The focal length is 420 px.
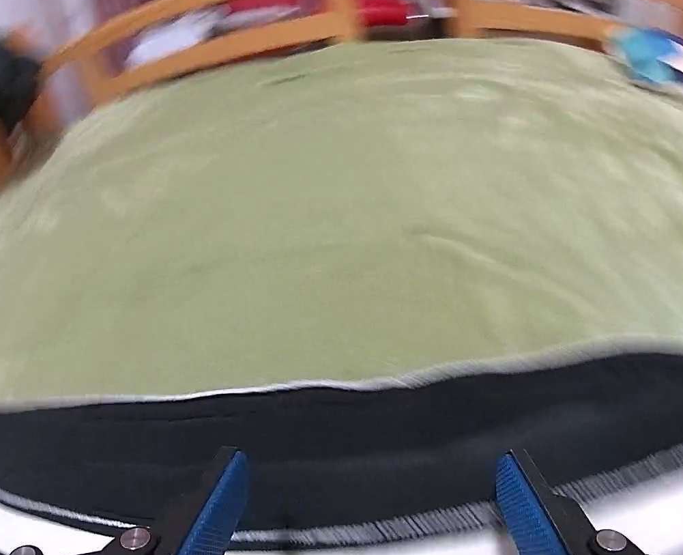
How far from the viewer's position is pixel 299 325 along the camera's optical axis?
256 millimetres

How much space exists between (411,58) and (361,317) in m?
0.68

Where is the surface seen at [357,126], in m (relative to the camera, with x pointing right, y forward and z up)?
(0.017, 0.497, 0.187)

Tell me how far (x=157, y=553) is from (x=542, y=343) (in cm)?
21.4

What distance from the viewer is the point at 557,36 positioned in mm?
836

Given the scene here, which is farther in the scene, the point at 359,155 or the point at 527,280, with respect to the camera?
the point at 359,155

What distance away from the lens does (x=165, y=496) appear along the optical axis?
163 mm

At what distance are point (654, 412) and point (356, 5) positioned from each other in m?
0.99

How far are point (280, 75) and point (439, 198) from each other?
579 millimetres

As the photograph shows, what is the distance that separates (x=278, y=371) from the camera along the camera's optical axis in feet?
0.76

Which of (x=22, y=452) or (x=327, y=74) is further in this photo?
(x=327, y=74)

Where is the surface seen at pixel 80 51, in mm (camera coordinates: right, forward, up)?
(-686, 834, 622)

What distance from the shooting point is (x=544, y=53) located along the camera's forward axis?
0.74 m

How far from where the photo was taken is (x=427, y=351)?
0.736 ft

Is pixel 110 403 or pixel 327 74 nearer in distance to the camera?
pixel 110 403

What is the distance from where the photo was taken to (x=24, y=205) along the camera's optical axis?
0.61 m

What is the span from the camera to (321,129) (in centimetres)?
50.8

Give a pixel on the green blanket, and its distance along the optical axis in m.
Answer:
(365,221), 0.332 m
